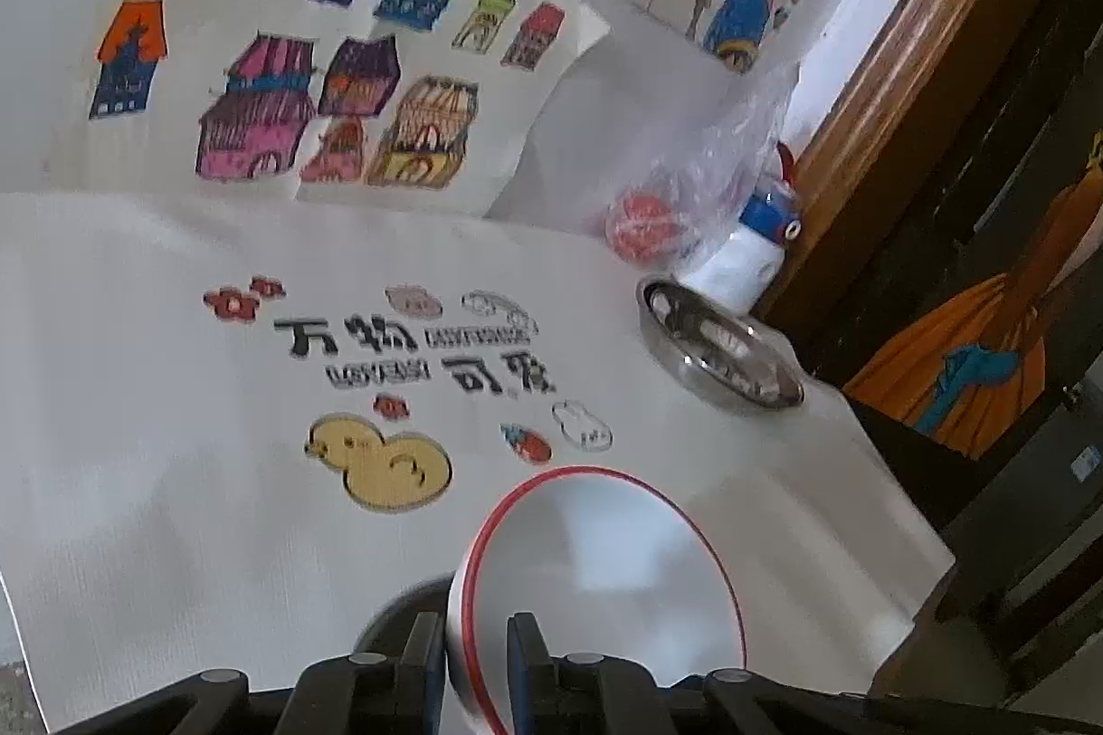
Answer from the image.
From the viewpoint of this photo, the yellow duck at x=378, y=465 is 314 mm away.
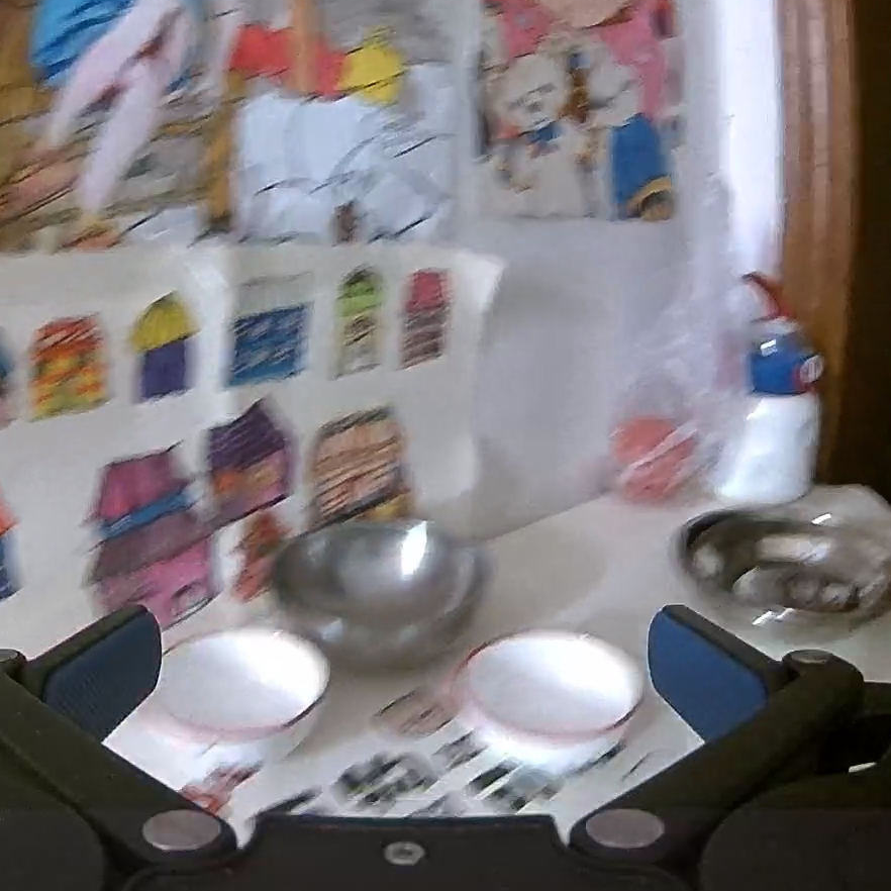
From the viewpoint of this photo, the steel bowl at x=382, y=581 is 438 mm away.
